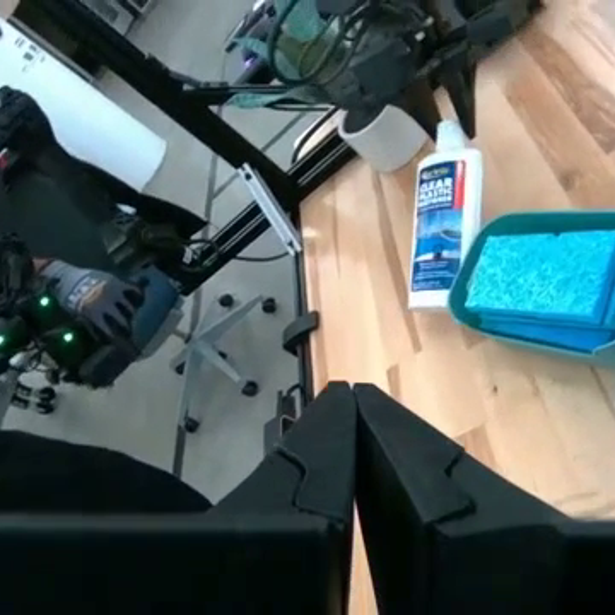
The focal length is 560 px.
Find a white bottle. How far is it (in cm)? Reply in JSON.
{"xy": [450, 169], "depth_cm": 51.0}
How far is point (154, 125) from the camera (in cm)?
514.8
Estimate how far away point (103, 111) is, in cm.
450.8
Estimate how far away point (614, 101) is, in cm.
51.3
